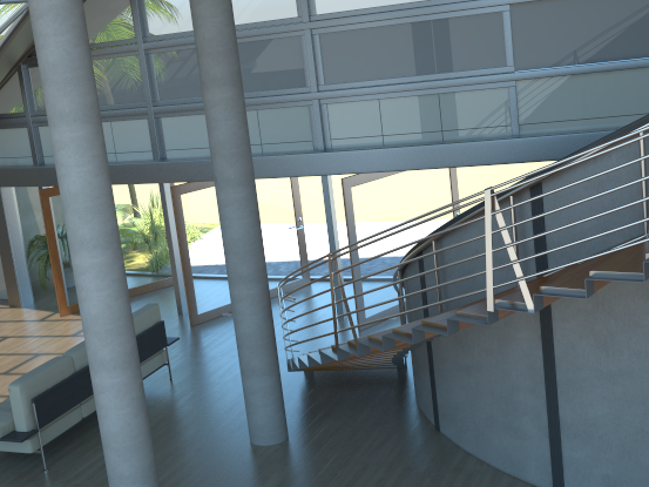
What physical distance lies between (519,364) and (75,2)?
4.45 metres

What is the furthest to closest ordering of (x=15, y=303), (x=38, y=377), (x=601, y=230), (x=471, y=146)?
(x=15, y=303) > (x=471, y=146) > (x=38, y=377) > (x=601, y=230)

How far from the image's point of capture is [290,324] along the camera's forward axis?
13904mm

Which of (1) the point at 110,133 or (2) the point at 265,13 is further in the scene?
(1) the point at 110,133

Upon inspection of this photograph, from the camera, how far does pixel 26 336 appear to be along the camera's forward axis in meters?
14.8

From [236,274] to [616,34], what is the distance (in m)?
5.42

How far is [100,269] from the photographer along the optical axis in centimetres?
746

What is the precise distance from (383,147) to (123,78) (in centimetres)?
405

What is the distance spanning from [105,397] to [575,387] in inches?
141

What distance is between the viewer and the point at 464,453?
944 centimetres

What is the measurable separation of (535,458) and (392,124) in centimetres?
553

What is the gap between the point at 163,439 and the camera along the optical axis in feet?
34.4

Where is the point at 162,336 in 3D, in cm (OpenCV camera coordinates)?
(-189, 108, 1202)

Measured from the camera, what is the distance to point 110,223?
294 inches

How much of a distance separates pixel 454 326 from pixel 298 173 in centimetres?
642

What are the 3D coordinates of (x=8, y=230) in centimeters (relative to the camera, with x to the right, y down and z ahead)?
(-498, -20, 1614)

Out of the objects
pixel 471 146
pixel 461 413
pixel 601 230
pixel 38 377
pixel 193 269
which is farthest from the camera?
pixel 193 269

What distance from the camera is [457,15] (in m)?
12.4

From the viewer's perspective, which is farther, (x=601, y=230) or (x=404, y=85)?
(x=404, y=85)

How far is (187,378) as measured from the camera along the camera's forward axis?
40.1 ft

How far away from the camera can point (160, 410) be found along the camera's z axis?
11292 mm

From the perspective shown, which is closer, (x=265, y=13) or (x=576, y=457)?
(x=576, y=457)

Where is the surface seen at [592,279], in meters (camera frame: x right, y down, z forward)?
(1.59, 0.22, 6.33)
